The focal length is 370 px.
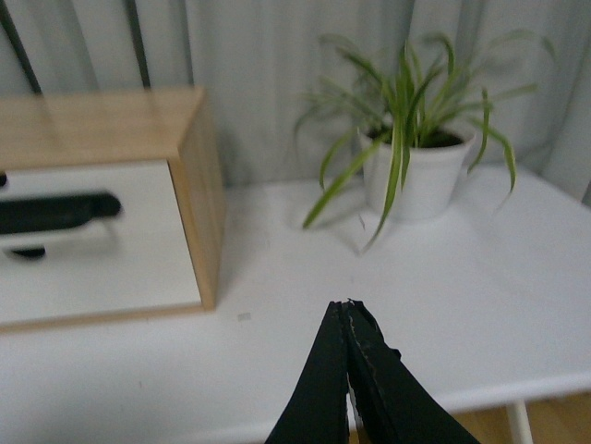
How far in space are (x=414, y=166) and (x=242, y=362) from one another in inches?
14.15

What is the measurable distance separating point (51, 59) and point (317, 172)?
0.473m

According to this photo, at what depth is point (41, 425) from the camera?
0.336 meters

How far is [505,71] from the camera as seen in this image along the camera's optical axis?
633 millimetres

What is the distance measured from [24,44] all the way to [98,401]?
1.697 feet

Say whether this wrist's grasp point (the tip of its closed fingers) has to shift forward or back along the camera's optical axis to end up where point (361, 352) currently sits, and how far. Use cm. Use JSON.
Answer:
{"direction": "back", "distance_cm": 2.2}

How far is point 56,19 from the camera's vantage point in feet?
1.744

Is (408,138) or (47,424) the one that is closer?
(47,424)

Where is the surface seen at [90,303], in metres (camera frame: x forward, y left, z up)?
(0.420, 0.236, -0.089)

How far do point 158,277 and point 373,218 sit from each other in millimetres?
360

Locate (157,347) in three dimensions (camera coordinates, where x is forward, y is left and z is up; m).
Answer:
(0.405, 0.154, -0.134)

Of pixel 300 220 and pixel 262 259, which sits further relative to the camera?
pixel 300 220

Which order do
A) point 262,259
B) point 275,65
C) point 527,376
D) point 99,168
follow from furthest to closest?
1. point 275,65
2. point 262,259
3. point 527,376
4. point 99,168

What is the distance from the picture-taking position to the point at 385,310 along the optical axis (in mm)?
446

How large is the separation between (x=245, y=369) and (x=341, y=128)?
1.512ft

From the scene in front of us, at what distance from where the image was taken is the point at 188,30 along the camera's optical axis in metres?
0.549

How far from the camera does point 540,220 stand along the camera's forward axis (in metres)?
0.597

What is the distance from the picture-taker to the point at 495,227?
58.6 cm

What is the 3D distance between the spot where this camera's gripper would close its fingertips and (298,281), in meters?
0.397

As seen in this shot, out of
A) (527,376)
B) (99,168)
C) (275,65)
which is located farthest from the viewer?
(275,65)

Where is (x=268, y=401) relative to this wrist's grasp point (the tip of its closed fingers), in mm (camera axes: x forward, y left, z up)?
(249, 34, -145)

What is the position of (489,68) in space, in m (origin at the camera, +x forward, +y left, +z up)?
(0.626, -0.333, 0.271)

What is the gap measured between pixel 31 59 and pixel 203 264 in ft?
1.441

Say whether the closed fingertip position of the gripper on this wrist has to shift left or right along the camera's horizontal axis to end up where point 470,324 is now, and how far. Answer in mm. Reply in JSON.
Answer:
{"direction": "right", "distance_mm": 194}

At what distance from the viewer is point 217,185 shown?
56.4cm

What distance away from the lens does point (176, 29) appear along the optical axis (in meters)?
0.552
